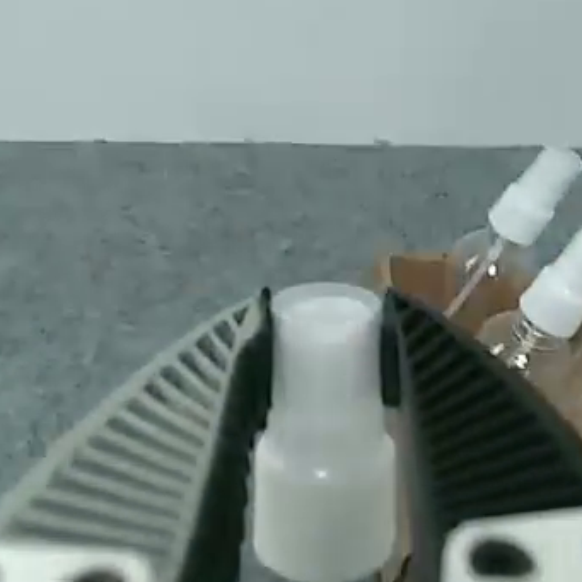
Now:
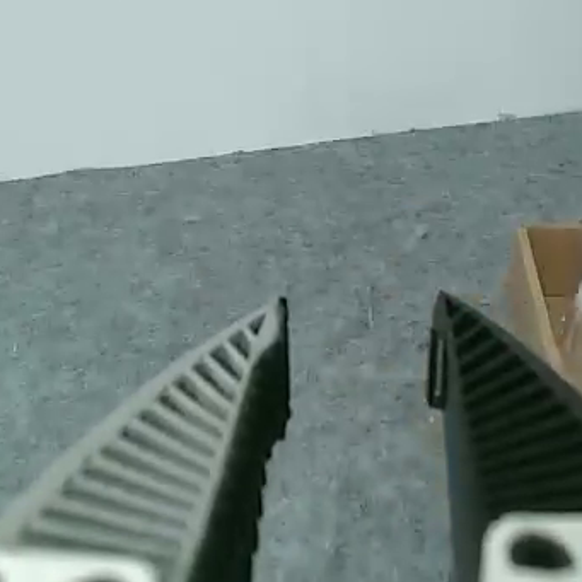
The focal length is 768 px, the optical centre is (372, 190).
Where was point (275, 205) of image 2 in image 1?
[133, 201]
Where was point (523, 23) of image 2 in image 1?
[409, 53]
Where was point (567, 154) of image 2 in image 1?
[436, 187]
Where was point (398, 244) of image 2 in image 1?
[259, 257]
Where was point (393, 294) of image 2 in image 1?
hidden
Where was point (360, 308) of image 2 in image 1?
hidden
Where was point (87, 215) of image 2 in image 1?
out of view
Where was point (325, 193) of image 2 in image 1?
[188, 195]
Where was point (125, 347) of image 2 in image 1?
out of view
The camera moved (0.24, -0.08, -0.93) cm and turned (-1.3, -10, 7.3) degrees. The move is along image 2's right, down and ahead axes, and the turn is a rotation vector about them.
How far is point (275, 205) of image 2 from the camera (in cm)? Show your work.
In image 1: (133, 201)
Lens distortion: small
Without the rotation = (133, 201) rotated by (1.3, 10, -7.3) degrees = (276, 204)
Parallax in x = 276 − 275 = 1 px, too small to triangulate
Depth ≈ 56.5 cm
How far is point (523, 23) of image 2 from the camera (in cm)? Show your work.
In image 1: (409, 53)
Lens distortion: small
Without the rotation = (409, 53) rotated by (1.3, 10, -7.3) degrees = (526, 19)
Parallax in y = 19 − 23 = -4 px, too small to triangulate
Depth ≈ 63.0 cm
